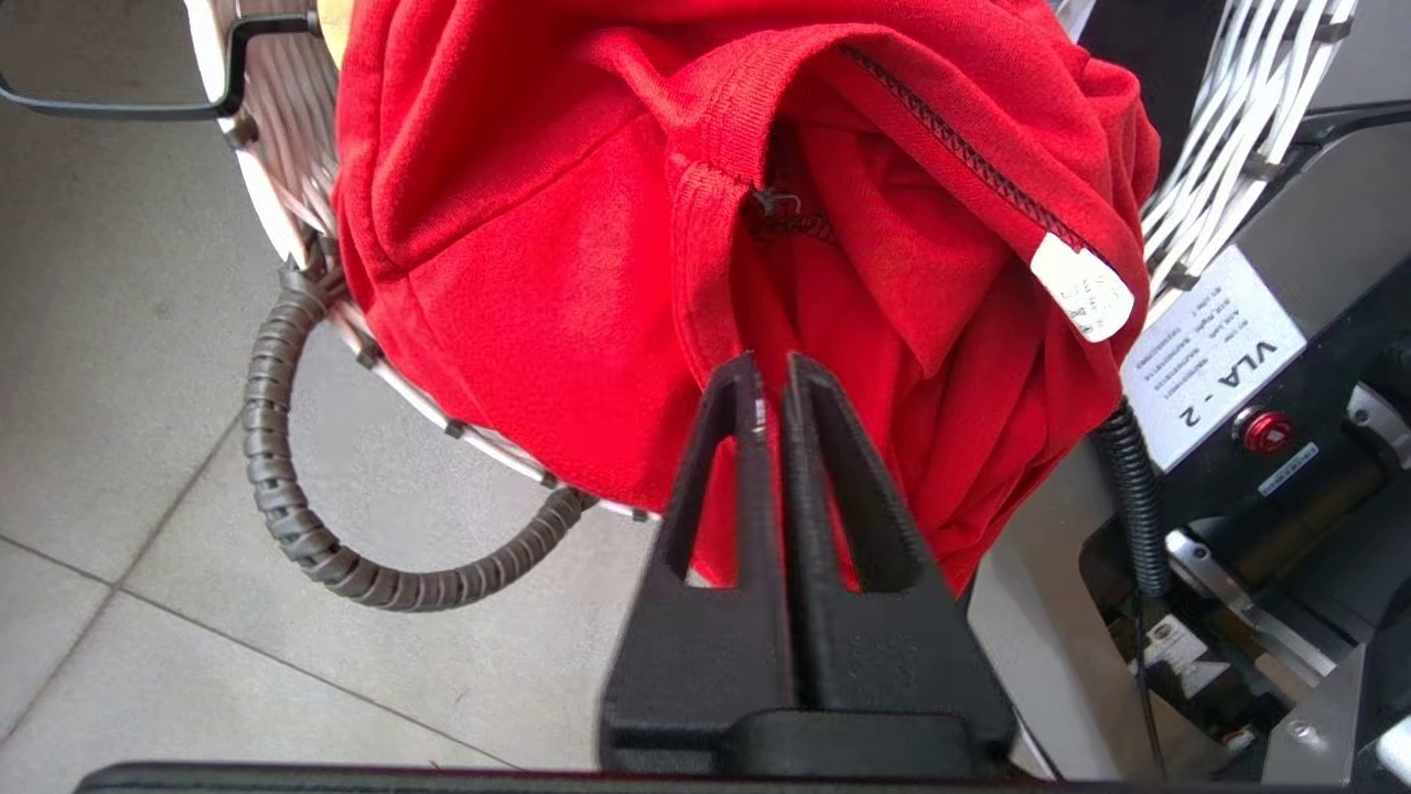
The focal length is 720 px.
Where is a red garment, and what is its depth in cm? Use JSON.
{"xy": [580, 255], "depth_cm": 16.5}
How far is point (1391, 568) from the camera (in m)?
0.365
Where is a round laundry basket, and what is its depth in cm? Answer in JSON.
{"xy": [1281, 34], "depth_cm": 23.5}
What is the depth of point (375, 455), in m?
0.596
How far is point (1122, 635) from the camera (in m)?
0.464
